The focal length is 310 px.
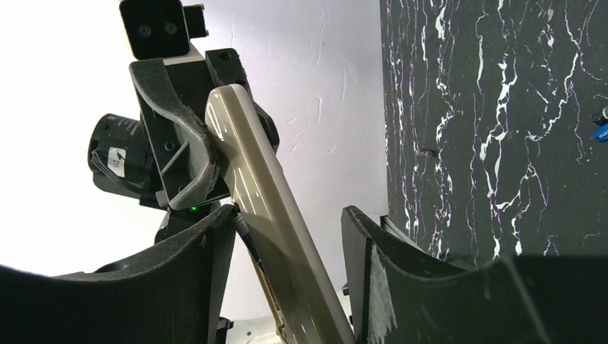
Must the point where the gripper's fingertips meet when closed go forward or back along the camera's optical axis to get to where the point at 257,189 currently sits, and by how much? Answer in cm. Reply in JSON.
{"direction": "back", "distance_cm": 2.5}

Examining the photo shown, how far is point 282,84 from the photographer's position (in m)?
0.693

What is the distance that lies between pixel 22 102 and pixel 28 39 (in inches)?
5.18

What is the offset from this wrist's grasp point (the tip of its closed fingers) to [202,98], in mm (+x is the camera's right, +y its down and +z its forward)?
(-64, -72, 70)

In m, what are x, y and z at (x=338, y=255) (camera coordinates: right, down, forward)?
(0.084, 0.197, 0.764)

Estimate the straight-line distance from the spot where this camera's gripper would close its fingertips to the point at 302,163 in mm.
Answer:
574

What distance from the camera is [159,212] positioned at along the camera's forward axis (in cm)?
71.0

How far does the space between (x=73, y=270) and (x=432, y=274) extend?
2.943 feet

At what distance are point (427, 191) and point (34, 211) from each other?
2.745 feet

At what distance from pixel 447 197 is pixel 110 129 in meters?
0.421

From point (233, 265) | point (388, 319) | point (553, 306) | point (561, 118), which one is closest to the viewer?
point (553, 306)

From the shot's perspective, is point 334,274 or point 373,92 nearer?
point 373,92

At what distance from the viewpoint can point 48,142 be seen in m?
0.676

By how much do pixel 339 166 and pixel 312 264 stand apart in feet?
2.031

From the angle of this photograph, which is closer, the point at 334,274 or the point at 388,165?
the point at 388,165

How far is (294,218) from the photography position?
0.121 meters

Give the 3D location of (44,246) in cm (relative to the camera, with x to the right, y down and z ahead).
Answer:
(-60.2, 16.6, 71.0)

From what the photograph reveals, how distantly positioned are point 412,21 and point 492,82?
0.239m

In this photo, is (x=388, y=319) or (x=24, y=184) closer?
(x=388, y=319)

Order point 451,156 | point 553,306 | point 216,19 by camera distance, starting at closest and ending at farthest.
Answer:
1. point 553,306
2. point 451,156
3. point 216,19

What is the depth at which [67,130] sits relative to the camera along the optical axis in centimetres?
67.6

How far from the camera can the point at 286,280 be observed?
116 mm

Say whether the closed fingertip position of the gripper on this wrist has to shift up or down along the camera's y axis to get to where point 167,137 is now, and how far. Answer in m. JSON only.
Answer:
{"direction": "up", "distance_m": 0.041}

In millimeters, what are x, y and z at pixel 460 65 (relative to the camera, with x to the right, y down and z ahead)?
(195, -137, 386)

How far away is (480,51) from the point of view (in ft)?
1.137

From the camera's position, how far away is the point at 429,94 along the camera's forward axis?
47.9 centimetres

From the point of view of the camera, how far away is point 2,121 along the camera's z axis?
66.2 centimetres
